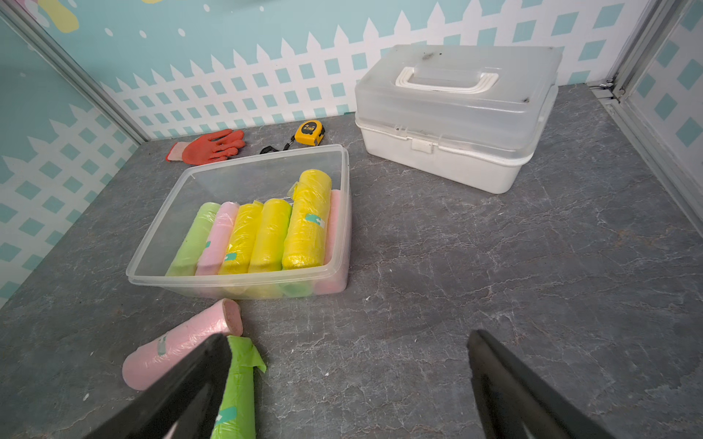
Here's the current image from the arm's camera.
Q1. Starting at the yellow roll at pixel (304, 244) in the picture, which horizontal direction leads away from the pink roll at pixel (155, 357), left or right?
A1. Right.

Q2. To place a caption next to the yellow roll at pixel (304, 244) inside the gap between the yellow roll at pixel (304, 244) and the gripper, should it sit to the right or left of the yellow roll at pixel (304, 244)?
A2. Right.

Q3. If you ran np.flipud on the photo, which side would the pink roll at pixel (155, 357) appear on, right or left?
A3. Left.

Q4. If the photo is rotated 90 degrees clockwise, which ends up farther left: the pink roll at pixel (155, 357) or the green roll at pixel (184, 264)?
A4. The pink roll.

Q5. Which side should I shove the green roll at pixel (184, 264) from, right or left, so it slides out of the frame across the more distant side edge?
A5. Left.

Q6. With y measured upward from the image's bottom edge, is the y of the pink roll at pixel (155, 357) greater than the y of the yellow roll at pixel (304, 244)?
A6. No.

